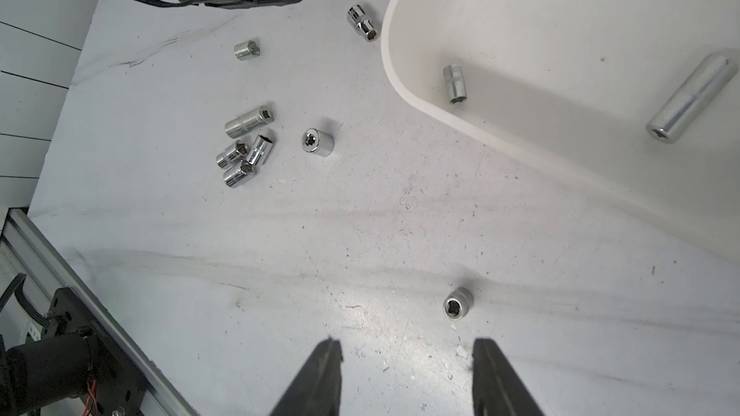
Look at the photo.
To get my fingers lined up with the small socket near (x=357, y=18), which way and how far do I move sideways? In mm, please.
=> 45 millimetres to the left
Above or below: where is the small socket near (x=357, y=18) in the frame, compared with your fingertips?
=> above
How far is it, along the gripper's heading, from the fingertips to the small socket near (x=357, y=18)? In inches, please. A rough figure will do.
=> 10 inches
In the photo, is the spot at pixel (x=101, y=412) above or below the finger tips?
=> below
